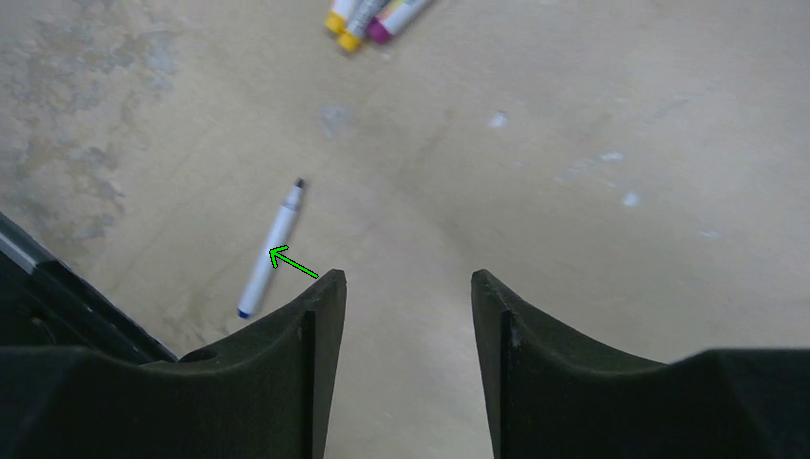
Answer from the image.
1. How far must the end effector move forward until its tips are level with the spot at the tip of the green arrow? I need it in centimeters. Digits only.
5.4
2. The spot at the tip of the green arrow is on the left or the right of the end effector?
left
